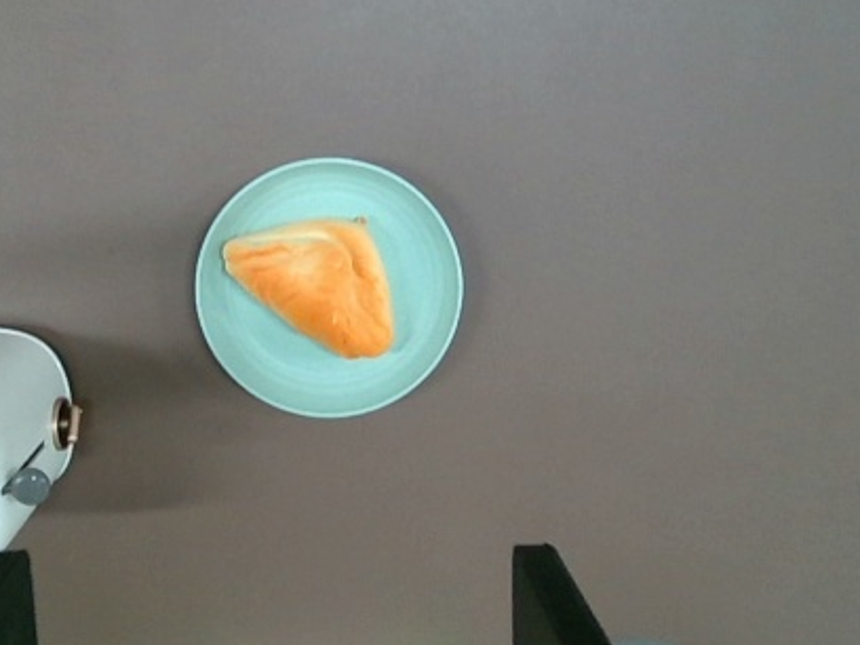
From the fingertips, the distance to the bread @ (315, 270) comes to 0.429m.
